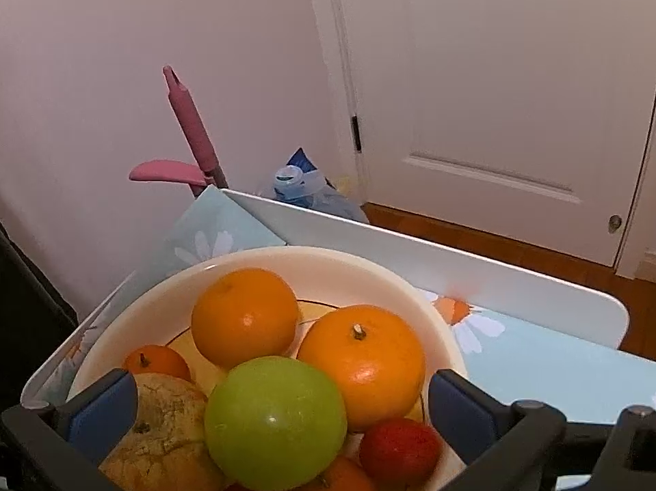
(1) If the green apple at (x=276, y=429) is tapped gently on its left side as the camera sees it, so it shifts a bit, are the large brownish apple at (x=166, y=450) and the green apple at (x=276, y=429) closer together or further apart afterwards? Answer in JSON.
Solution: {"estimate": "further apart"}
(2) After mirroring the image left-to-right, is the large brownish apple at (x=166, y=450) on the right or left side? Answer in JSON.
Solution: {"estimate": "right"}
